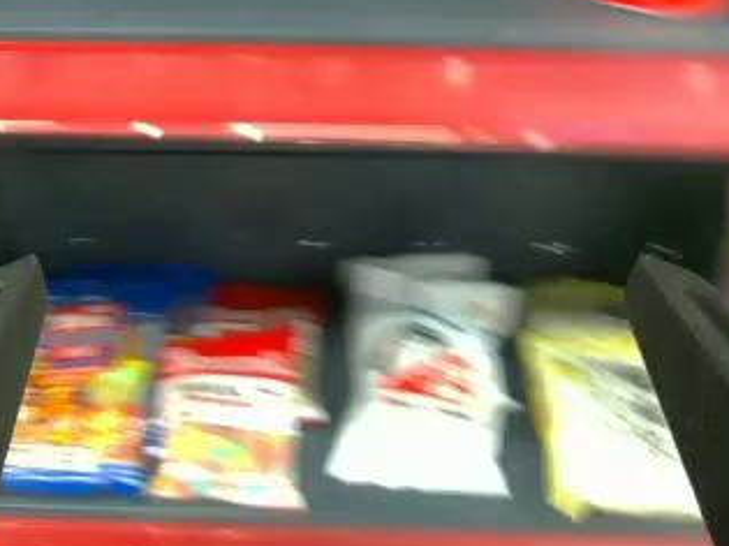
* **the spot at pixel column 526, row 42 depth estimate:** 351 millimeters
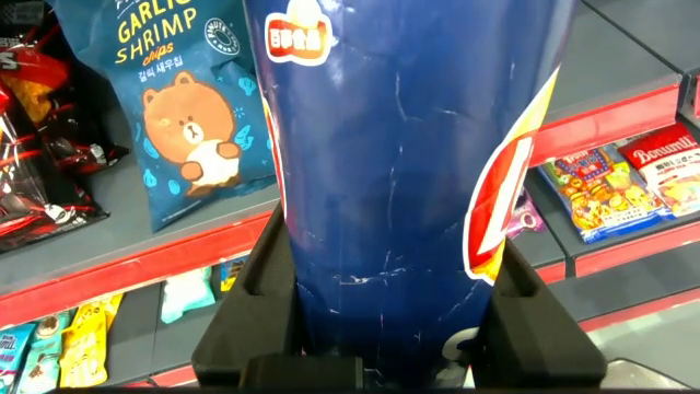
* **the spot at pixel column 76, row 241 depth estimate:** 407 millimeters
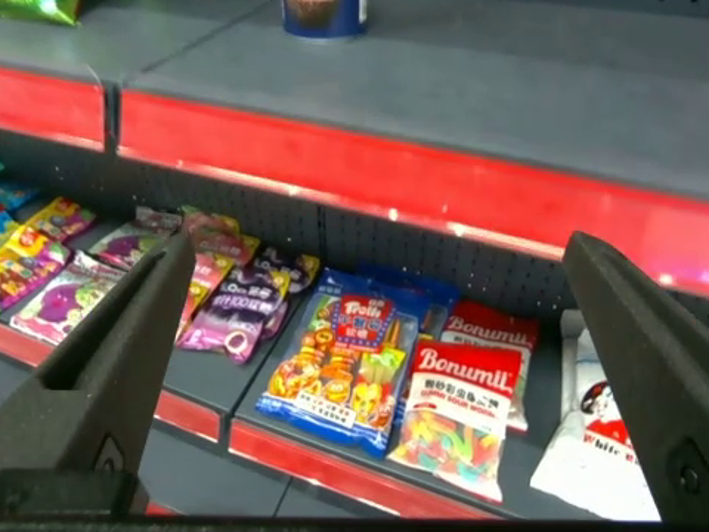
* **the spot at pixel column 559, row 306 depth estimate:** 691 millimeters
